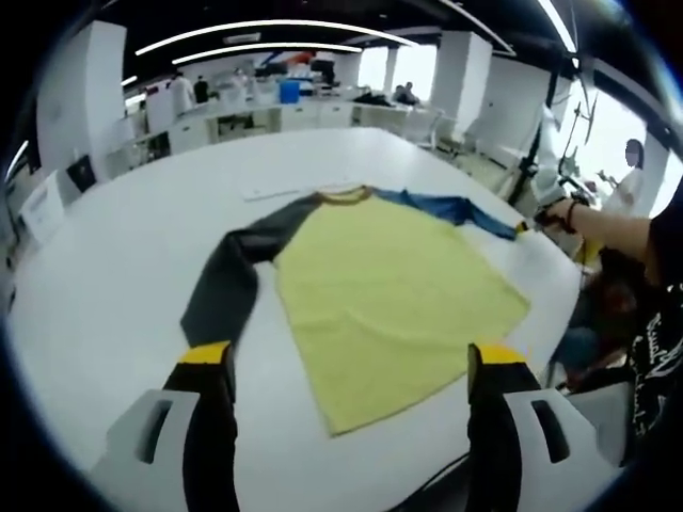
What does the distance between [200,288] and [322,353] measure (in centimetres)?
20.3

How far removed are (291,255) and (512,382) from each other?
1.074 feet

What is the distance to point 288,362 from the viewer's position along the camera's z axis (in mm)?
226

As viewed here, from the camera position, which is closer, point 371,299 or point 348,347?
point 348,347

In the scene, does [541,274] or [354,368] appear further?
[541,274]

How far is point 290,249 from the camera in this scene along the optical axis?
1.163ft

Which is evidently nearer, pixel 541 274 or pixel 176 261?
pixel 176 261

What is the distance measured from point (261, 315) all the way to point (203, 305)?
0.090 meters

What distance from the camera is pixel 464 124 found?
3399 millimetres

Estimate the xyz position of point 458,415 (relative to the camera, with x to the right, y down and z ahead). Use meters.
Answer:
(0.122, 0.185, 0.185)

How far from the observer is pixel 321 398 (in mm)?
199

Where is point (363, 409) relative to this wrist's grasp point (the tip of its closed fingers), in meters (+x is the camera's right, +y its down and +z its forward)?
(0.016, 0.112, 0.069)

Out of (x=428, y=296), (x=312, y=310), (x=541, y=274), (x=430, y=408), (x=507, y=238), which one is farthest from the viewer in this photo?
(x=507, y=238)

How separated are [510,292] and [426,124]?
2586mm

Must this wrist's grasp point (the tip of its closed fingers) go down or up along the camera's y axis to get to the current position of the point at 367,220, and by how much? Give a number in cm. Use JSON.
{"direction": "up", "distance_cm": 11.1}

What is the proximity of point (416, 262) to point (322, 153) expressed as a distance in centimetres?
53.9

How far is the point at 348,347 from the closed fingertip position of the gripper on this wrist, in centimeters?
13.6

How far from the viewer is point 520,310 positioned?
296mm

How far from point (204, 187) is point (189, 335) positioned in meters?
0.433

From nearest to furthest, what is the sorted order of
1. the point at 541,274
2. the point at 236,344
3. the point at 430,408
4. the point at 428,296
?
the point at 430,408, the point at 236,344, the point at 428,296, the point at 541,274

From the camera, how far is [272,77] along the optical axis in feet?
13.426

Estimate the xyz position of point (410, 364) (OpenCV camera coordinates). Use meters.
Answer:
(0.070, 0.130, 0.234)

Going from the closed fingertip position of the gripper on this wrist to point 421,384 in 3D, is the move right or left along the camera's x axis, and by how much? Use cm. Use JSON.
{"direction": "right", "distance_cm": 8.2}

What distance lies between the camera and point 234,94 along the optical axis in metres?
1.535

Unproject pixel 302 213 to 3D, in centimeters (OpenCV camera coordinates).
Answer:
(-9.2, -7.4, 42.9)

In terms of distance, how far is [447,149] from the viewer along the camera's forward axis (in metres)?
3.054

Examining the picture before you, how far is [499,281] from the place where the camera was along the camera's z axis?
1.129ft
